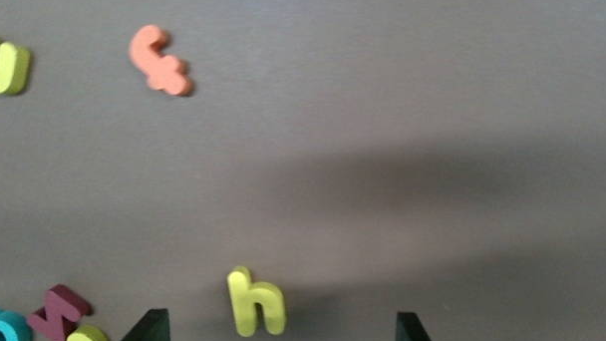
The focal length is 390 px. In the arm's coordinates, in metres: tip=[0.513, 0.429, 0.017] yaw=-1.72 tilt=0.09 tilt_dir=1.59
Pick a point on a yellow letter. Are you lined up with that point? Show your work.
Yellow letter: at (245, 293)
Spot straight below the gripper: (293, 295)
Gap right in the picture ≈ -0.022 m
Gap up in the picture ≈ 0.005 m
Picture right, in the arm's axes = (cos(yaw), sin(yaw)) = (cos(-1.72), sin(-1.72)) = (-0.149, -0.989)
Picture up, in the arm's axes = (-sin(yaw), cos(yaw)) = (0.989, -0.149)
Move = gap right * picture right + gap up * picture up = -0.022 * (-0.149, -0.989) + 0.005 * (0.989, -0.149) = (0.008, 0.021) m
New position = tip + move = (0.513, 0.429) + (0.008, 0.021) = (0.521, 0.450) m
Length of the move = sqrt(0.008^2 + 0.021^2) = 0.022 m
Lined up (within 0.02 m)? 0.022 >= 0.02, so no
